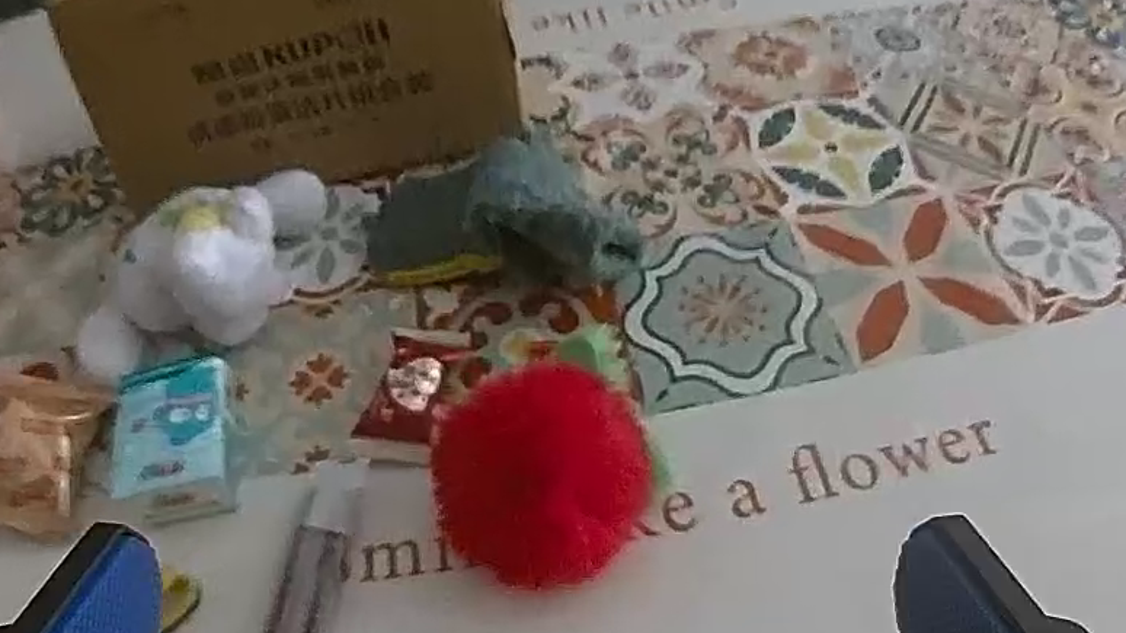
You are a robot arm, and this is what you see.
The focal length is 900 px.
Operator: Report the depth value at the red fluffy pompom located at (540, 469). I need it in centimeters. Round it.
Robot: about 29 cm
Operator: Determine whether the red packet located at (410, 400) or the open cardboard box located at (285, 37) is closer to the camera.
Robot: the red packet
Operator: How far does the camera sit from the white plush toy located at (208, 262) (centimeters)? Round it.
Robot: about 38 cm
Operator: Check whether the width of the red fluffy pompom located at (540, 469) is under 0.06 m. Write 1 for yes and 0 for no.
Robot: 0
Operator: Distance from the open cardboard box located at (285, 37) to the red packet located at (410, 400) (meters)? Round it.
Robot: about 0.19 m
